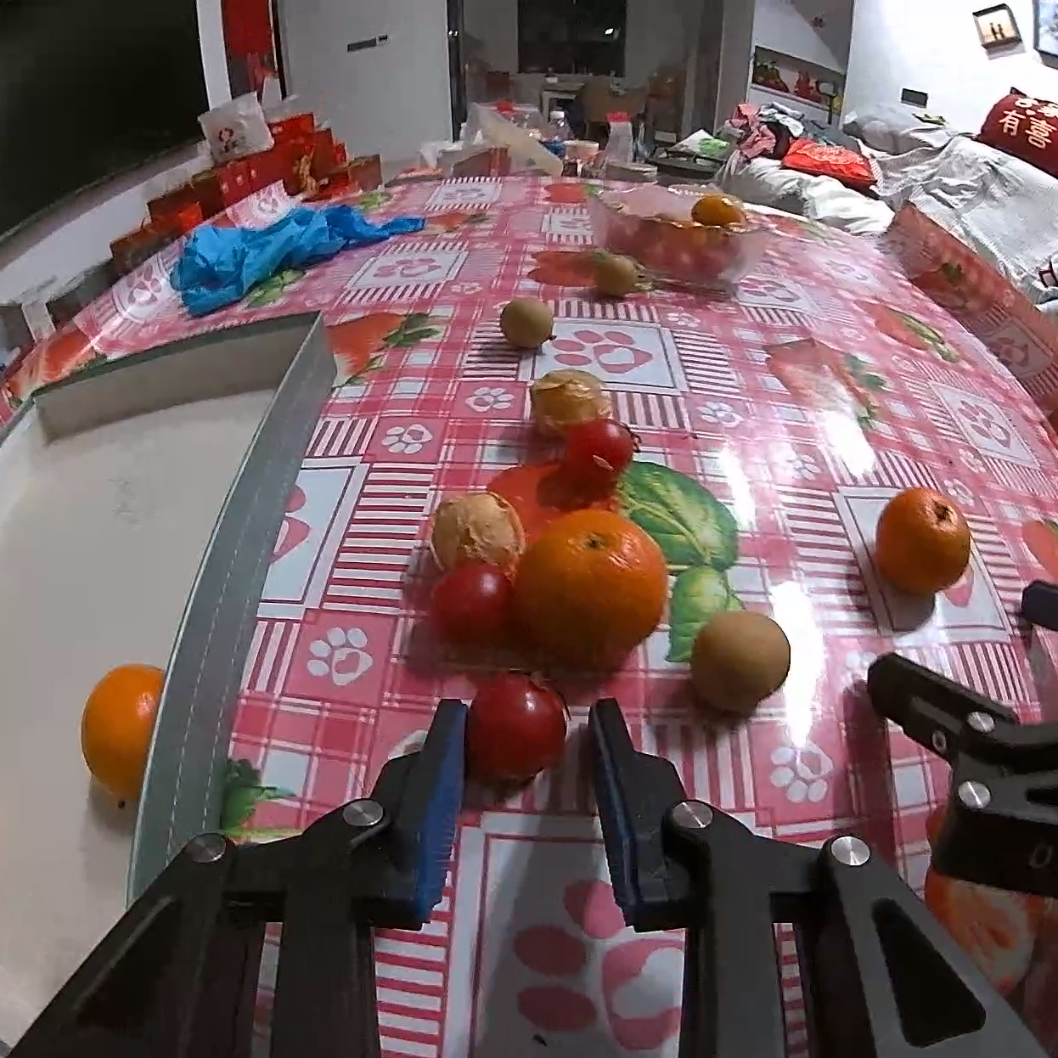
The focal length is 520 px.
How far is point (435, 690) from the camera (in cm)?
13.5
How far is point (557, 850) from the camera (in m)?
0.111
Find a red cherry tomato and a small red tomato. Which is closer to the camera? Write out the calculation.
Red cherry tomato: at (601, 446), depth ≈ 16.5 cm
Small red tomato: at (516, 718), depth ≈ 11.3 cm
Comparison: 11.3 < 16.5
Closer: small red tomato
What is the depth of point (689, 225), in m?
0.255
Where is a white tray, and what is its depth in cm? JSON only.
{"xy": [125, 503], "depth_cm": 17.5}
